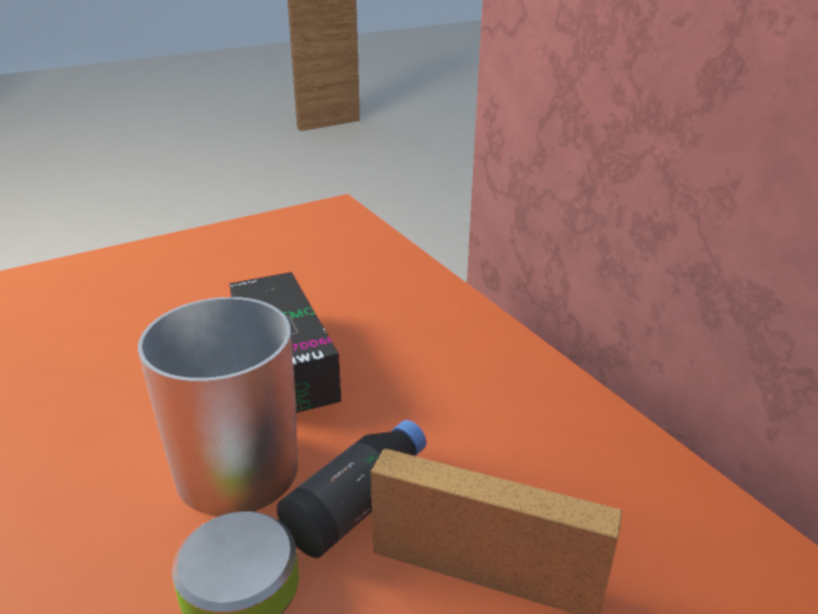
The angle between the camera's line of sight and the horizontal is 32 degrees.
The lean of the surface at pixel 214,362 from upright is 2 degrees.
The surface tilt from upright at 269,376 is 0 degrees.
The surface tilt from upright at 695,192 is 0 degrees.
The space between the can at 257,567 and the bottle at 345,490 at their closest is 0.3 inches.
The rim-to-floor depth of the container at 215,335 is 5.4 inches.
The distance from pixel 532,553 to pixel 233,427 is 9.0 inches.
